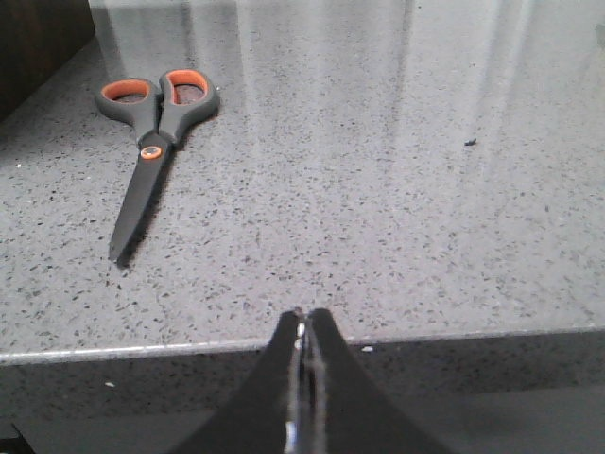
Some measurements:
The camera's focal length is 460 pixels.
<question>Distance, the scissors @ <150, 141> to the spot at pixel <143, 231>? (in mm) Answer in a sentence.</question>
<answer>Measured in 3D, the distance from the scissors @ <150, 141> to the spot at pixel <143, 231> is 72 mm.</answer>
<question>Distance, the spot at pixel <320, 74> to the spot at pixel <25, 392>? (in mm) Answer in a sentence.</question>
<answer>Measured in 3D, the distance from the spot at pixel <320, 74> to the spot at pixel <25, 392> is 290 mm.</answer>
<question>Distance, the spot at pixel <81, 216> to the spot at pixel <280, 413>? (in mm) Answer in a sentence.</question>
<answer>Measured in 3D, the distance from the spot at pixel <81, 216> to the spot at pixel <280, 413> is 185 mm.</answer>
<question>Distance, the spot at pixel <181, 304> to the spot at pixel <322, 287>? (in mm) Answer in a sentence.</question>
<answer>Measured in 3D, the distance from the spot at pixel <181, 304> to the spot at pixel <322, 287> is 55 mm.</answer>
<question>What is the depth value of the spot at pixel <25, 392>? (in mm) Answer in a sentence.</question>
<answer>The spot at pixel <25, 392> sits 164 mm from the camera.</answer>
